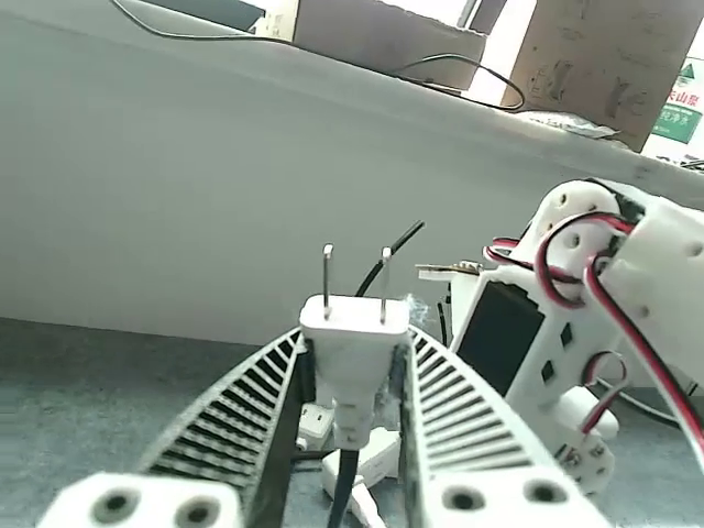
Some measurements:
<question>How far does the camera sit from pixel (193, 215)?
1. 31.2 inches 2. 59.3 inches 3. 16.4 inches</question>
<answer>3</answer>
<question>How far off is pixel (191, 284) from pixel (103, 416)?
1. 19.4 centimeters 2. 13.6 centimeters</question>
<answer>2</answer>
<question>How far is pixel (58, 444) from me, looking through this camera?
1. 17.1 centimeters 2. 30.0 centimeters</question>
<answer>2</answer>
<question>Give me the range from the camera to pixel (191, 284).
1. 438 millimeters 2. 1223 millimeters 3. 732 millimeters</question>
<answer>1</answer>
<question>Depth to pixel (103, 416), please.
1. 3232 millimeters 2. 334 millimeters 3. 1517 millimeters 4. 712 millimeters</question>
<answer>2</answer>
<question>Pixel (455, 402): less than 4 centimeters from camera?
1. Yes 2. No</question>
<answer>2</answer>
